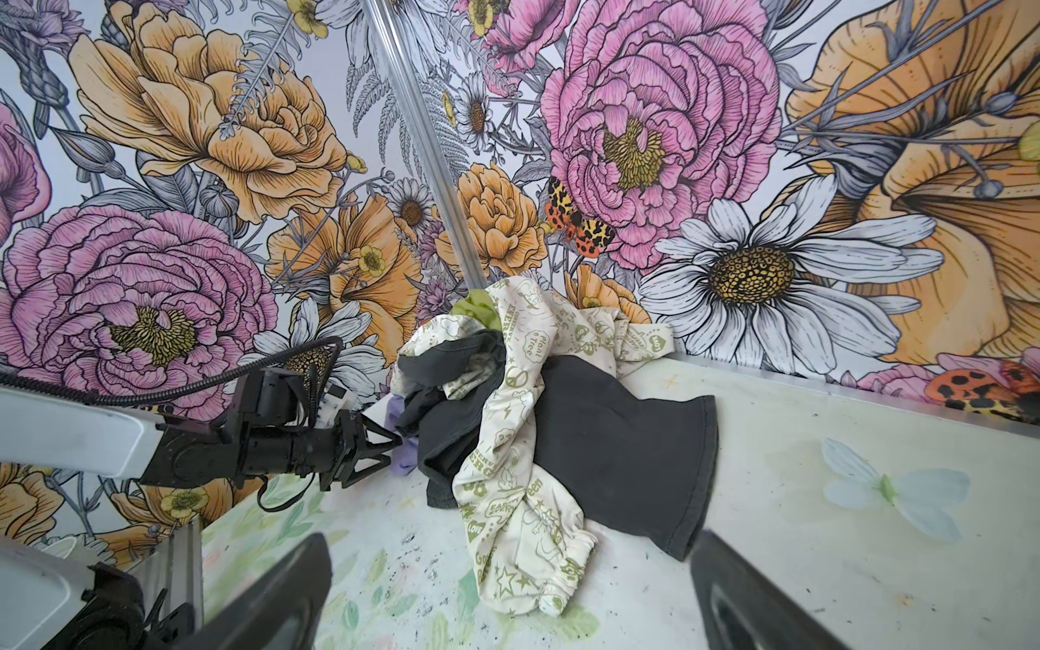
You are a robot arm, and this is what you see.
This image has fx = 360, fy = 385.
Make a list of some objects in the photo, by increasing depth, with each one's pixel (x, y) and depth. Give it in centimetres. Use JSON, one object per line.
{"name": "white patterned garment", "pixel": [530, 548], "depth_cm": 38.9}
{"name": "dark gray garment", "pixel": [632, 465], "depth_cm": 44.9}
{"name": "dark gray garment", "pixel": [447, 431], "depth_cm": 52.2}
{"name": "olive green cloth", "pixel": [478, 304], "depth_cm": 57.4}

